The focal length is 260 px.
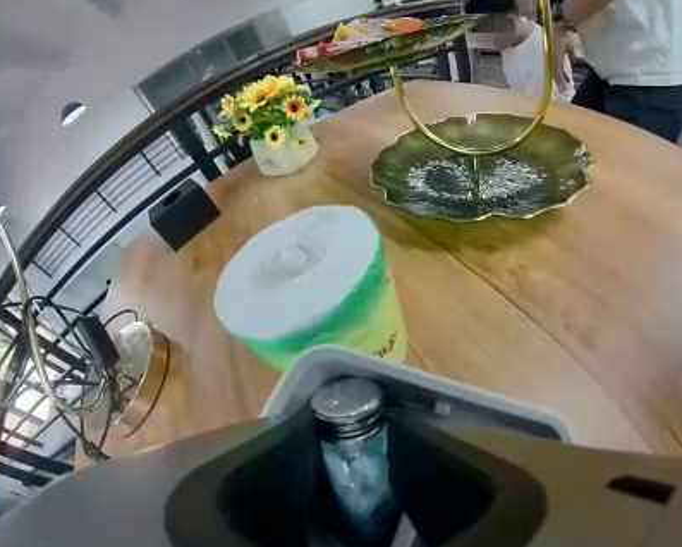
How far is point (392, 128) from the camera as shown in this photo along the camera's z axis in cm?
47.4

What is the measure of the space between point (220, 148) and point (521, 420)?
1091 millimetres

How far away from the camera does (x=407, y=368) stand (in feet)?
0.36

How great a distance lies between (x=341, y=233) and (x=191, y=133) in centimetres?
98.3

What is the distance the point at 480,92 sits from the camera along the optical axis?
499 mm

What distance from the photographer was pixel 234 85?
76.6 cm

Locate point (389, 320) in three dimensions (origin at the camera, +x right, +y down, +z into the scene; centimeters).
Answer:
(2.7, 2.6, 14.1)

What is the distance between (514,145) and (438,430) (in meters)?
0.28

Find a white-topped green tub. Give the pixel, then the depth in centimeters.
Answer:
[304, 301], 11.3 centimeters

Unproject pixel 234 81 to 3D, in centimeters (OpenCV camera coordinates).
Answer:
(-36.4, -66.1, 75.4)

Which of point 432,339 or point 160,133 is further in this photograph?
point 160,133

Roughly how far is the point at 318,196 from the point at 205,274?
0.20 metres

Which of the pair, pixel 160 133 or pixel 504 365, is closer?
pixel 504 365

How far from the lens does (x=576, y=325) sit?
0.15m

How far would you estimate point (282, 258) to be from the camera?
0.14m

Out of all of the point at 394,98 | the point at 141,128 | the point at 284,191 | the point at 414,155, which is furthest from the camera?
the point at 141,128

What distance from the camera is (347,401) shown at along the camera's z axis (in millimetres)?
100

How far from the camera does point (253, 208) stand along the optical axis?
0.43 metres

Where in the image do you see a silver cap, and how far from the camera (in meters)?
(347,401), 0.100 meters
